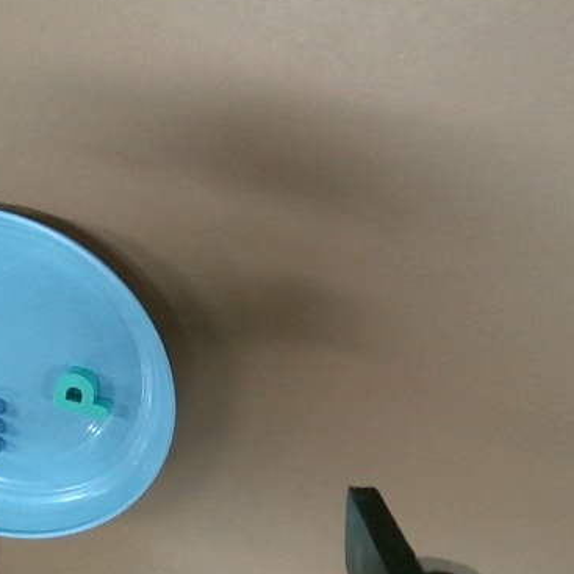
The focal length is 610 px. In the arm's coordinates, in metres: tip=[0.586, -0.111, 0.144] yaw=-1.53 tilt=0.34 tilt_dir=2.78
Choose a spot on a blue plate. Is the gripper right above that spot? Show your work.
Blue plate: at (44, 408)
Spot straight below the gripper: (226, 280)
Offset right in the image ≈ -0.101 m
Offset up in the image ≈ -0.078 m
Image right, in the arm's axes = (cos(yaw), sin(yaw)) = (cos(-1.53), sin(-1.53)) = (0.041, -0.999)
Image up, in the arm's axes = (-sin(yaw), cos(yaw)) = (0.999, 0.041)
Move = offset right × image right + offset up × image up = -0.101 × (0.041, -0.999) + (-0.078) × (0.999, 0.041) = (-0.082, 0.098) m
Goal = tip + move = (0.586, -0.111) + (-0.082, 0.098) = (0.504, -0.013) m
Length of the move = √((-0.082)² + 0.098²) = 0.128 m
Lined up (within 0.02 m)? 0.128 ≥ 0.02, so no
